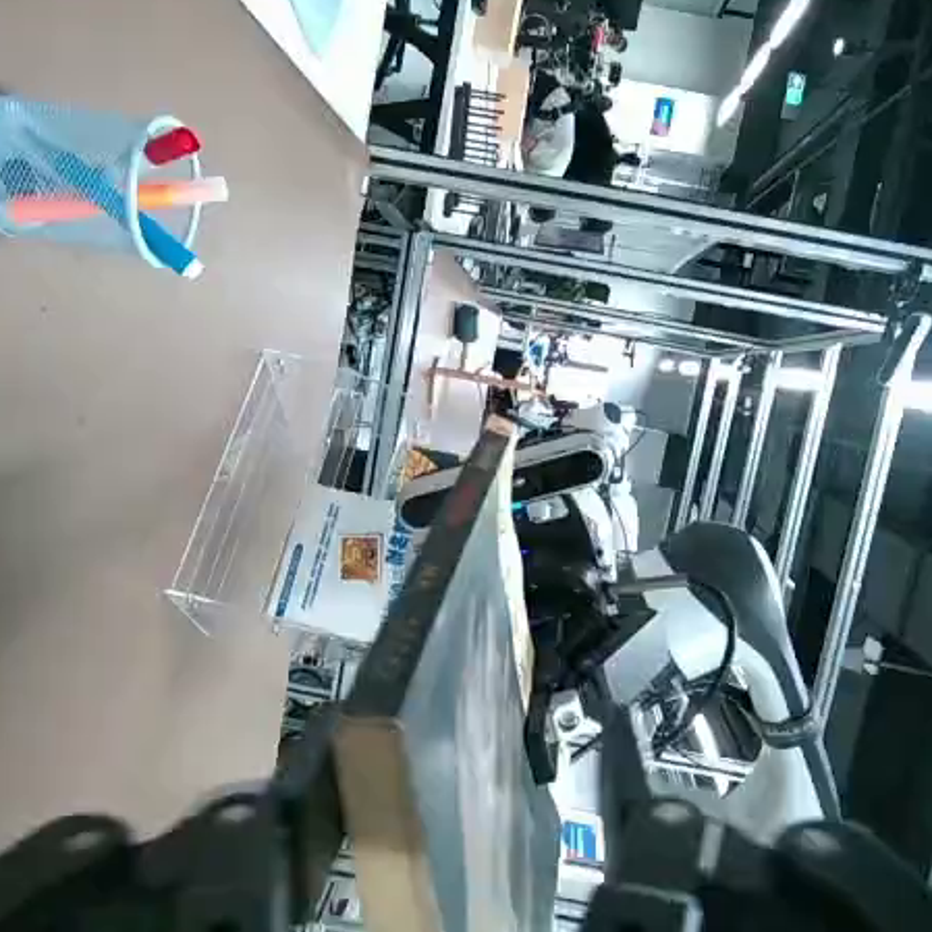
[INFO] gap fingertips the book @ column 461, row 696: 0.9 cm
